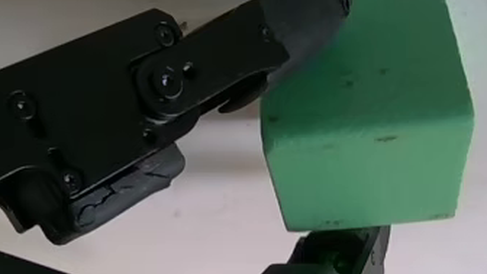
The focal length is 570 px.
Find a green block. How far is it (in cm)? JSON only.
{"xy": [365, 134], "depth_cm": 13.5}
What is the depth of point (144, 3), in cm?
16.8
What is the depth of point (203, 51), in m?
0.10
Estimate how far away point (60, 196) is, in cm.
8.7
